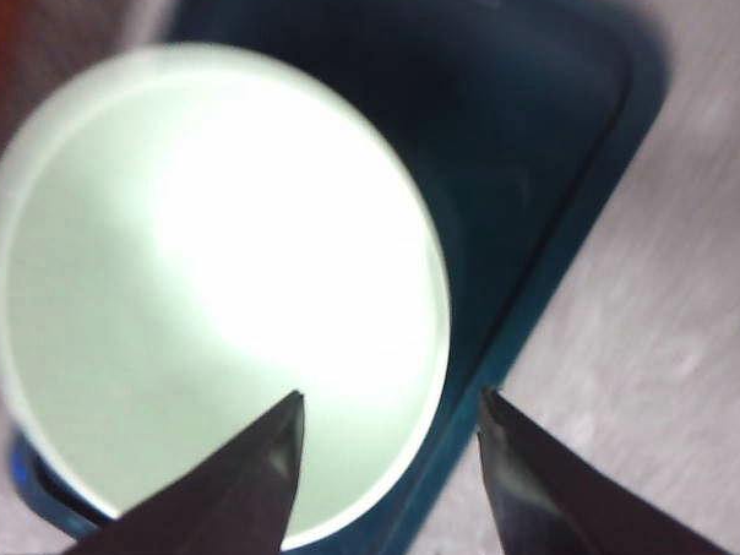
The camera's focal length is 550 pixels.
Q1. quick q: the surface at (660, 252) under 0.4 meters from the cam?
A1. Yes.

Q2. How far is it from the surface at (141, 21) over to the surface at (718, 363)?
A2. 0.238 meters.

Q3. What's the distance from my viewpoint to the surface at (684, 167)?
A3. 0.181 meters.

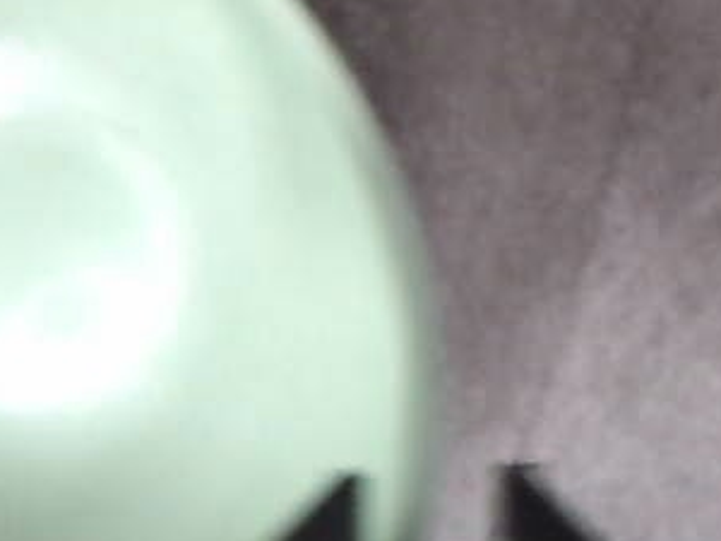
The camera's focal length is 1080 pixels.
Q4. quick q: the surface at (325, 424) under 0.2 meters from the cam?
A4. Yes.

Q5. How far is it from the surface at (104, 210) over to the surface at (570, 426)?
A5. 0.077 meters.

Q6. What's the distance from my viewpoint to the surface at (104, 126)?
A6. 0.157 meters.

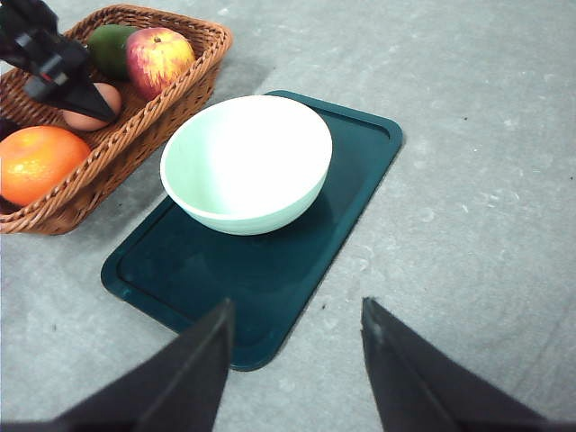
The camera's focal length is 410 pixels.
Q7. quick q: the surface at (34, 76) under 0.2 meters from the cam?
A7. No.

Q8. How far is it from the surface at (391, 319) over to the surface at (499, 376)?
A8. 0.200 meters.

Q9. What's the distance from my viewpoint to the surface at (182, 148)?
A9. 0.331 meters.

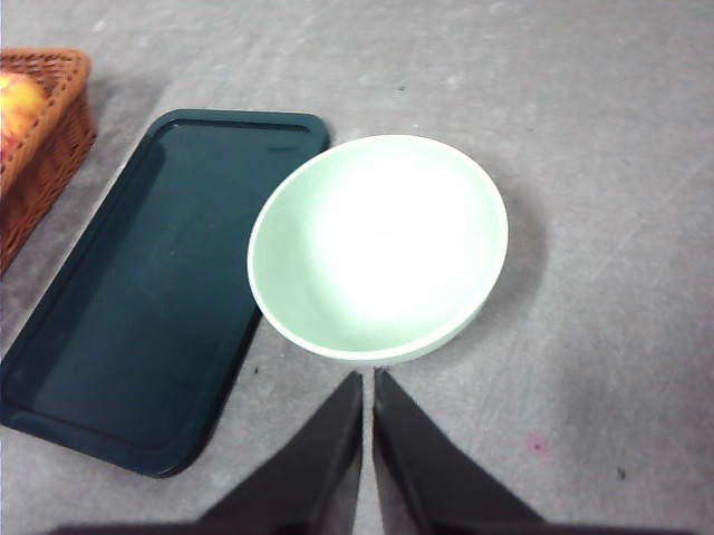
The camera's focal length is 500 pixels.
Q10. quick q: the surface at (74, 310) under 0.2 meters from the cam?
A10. No.

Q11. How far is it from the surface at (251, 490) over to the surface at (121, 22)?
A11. 0.609 meters.

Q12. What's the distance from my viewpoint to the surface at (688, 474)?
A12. 0.225 meters.

